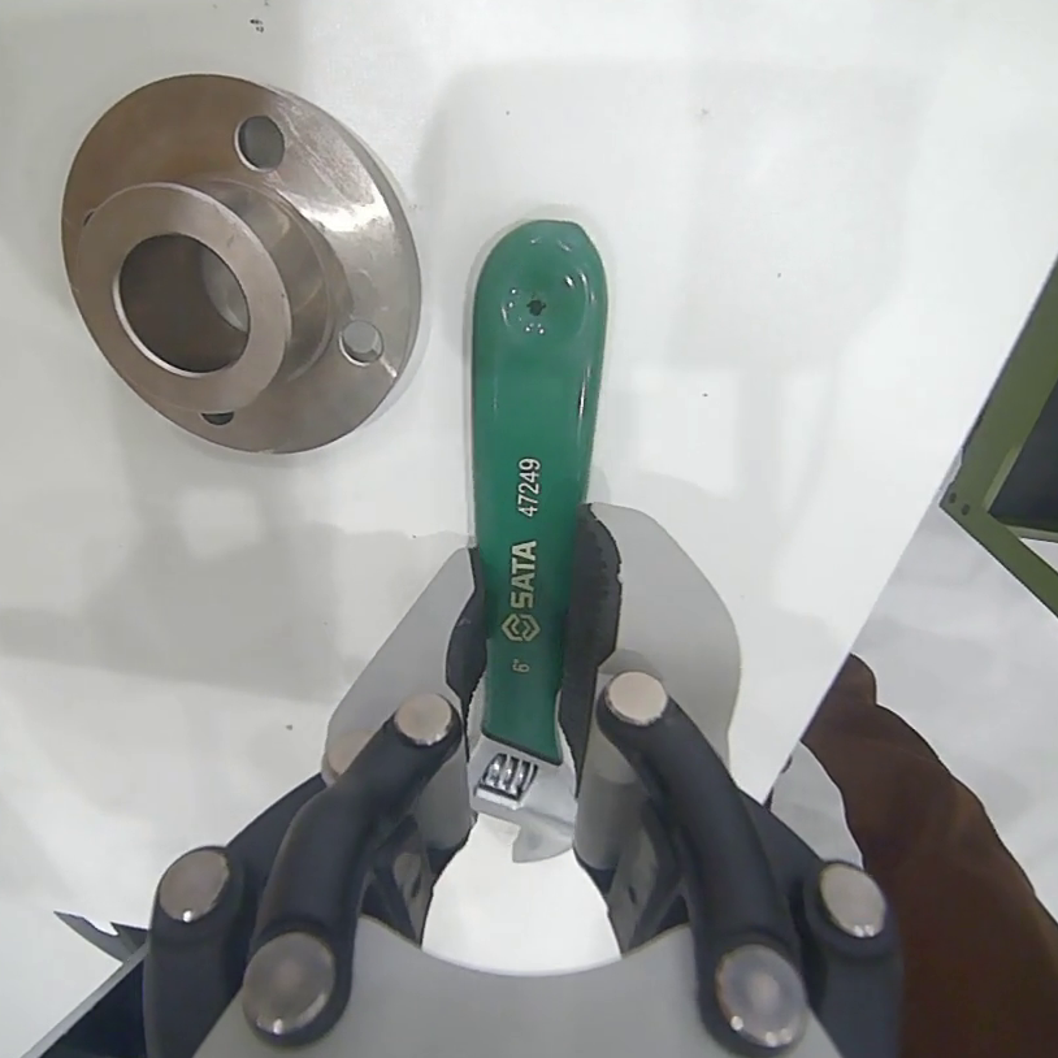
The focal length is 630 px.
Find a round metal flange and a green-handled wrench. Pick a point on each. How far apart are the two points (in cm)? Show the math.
Round metal flange: pixel (242, 258), depth ≈ 7.9 cm
Green-handled wrench: pixel (542, 296), depth ≈ 9.3 cm
Gap in the image plane ≈ 3.9 cm
Depth gap = 9.3 - 7.9 = 1.4 cm
Distance = √(gap in the image plane² + depth gap²) = √(3.9² + 1.4²) = 4.1 cm
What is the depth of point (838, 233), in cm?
9.2
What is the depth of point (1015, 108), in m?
0.080
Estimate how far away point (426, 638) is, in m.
0.103
